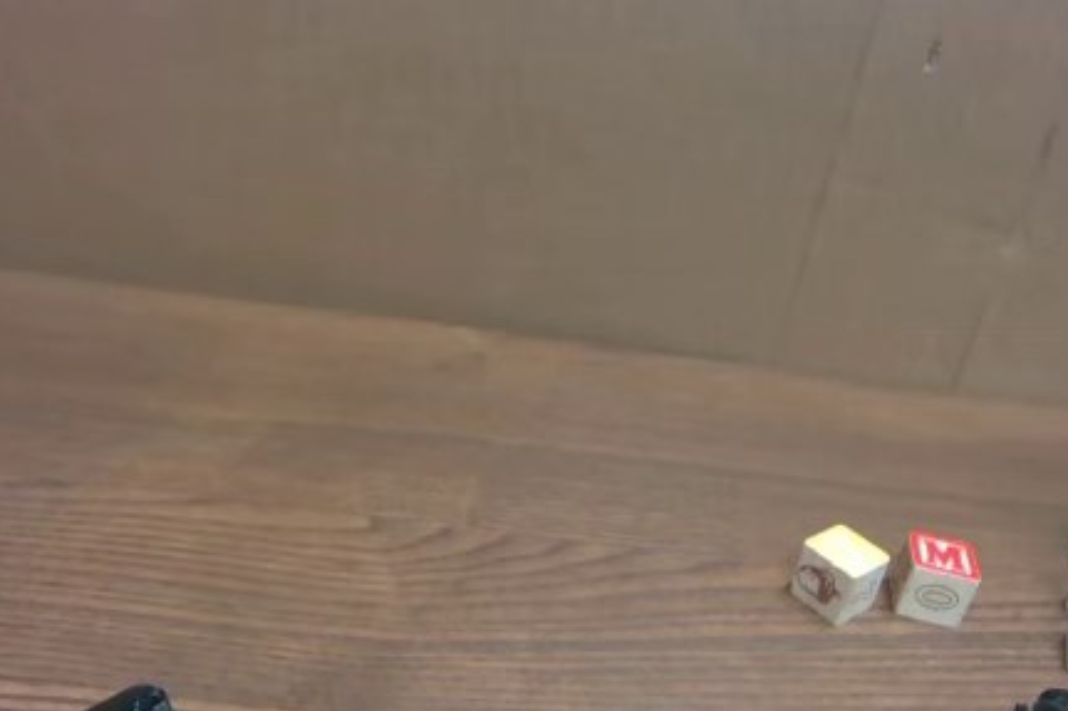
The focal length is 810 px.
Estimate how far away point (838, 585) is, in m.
0.366
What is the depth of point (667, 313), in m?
0.618
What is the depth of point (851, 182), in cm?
56.7
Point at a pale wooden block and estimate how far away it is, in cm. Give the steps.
Pixel: (841, 568)
Edges: (803, 550), (873, 597)
Apparent size = √((873 − 803)² + (597 − 550)²) = 84 px
Actual size ≈ 3.8 cm
Depth = focal length × actual size ÷ apparent size = 810 × 3.8 ÷ 84 = 36.6 cm
